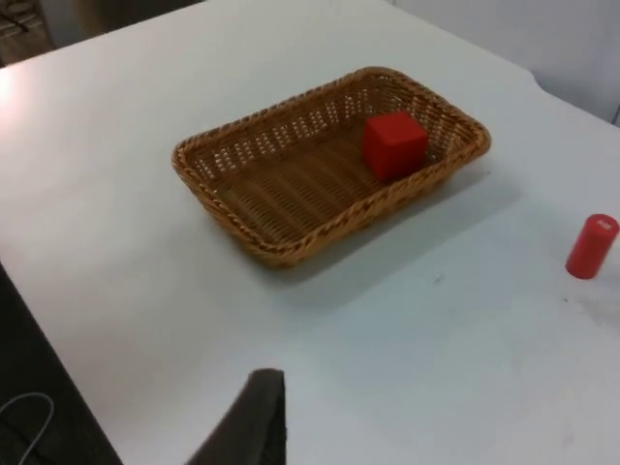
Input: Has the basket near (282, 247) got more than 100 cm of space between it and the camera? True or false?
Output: false
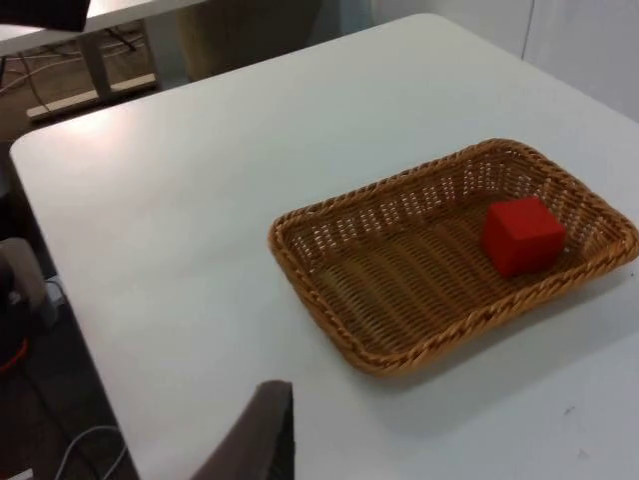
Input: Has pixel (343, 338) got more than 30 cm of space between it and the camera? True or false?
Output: true
